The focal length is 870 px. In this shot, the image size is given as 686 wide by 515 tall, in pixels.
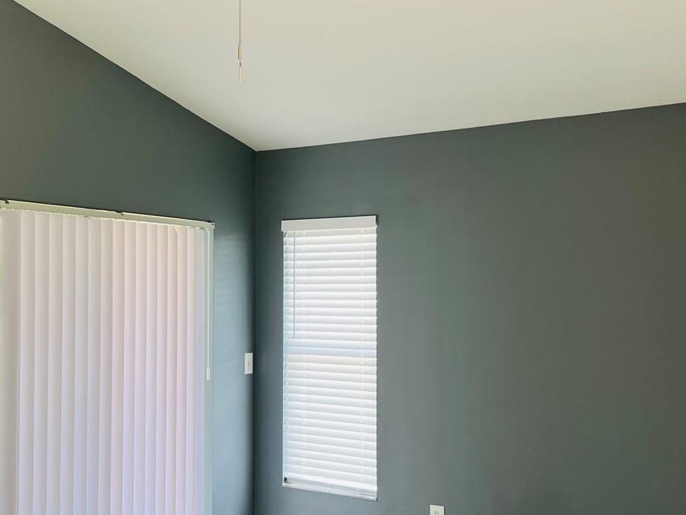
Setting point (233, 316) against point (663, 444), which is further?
point (233, 316)

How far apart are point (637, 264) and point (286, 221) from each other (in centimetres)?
189

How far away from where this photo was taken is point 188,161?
450 cm

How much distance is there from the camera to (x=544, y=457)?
4080 millimetres

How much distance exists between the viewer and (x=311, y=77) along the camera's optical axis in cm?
398

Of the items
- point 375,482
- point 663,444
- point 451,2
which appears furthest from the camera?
point 375,482

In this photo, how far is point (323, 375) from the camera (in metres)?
4.75

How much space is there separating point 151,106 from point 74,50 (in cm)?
52

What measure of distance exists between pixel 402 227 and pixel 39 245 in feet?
6.04

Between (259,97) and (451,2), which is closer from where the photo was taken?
(451,2)

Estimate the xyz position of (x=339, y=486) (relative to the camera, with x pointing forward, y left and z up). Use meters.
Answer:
(4.67, 0.02, -1.23)

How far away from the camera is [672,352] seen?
12.5 feet

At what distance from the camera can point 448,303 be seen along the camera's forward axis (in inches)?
172

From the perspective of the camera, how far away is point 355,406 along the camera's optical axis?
15.2 ft

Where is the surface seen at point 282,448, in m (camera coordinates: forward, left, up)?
(4.85, 0.34, -1.07)

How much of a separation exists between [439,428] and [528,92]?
167 centimetres

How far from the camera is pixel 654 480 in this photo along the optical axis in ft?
12.5

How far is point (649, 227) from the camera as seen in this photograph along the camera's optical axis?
389cm

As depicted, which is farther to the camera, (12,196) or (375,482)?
(375,482)

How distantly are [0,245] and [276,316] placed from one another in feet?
5.88

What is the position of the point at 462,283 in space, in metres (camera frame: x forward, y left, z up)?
(4.33, -0.58, -0.13)

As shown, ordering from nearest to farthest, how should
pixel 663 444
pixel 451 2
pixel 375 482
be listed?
pixel 451 2
pixel 663 444
pixel 375 482

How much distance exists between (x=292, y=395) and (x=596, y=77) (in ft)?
7.59
